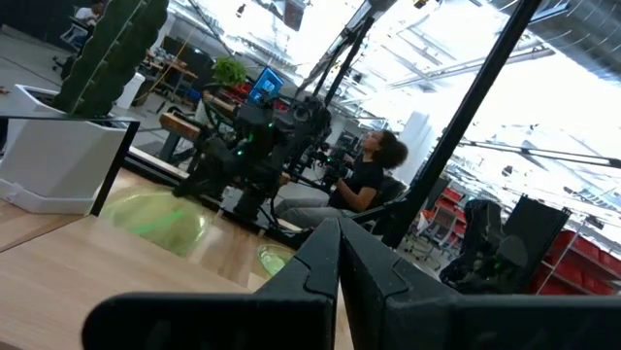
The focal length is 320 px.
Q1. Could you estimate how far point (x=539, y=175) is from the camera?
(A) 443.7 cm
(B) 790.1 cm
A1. (A)

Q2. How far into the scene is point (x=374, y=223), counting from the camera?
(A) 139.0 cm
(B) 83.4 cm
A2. (B)

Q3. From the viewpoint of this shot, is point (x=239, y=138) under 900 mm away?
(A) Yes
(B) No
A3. (A)

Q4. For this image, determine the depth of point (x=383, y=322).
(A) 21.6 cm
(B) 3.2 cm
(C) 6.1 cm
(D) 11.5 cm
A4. (C)

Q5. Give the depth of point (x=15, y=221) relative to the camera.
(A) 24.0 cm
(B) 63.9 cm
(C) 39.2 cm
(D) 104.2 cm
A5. (C)

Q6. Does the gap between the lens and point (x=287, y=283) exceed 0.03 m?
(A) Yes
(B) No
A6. (A)

